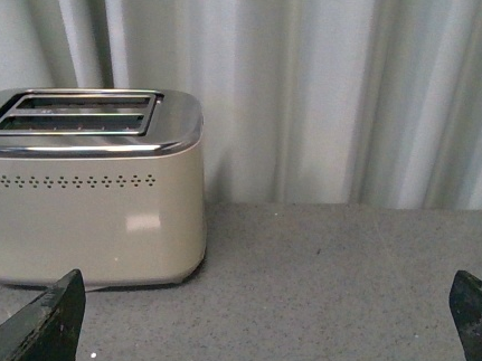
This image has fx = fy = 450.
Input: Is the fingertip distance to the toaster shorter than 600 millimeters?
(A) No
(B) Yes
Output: (B)
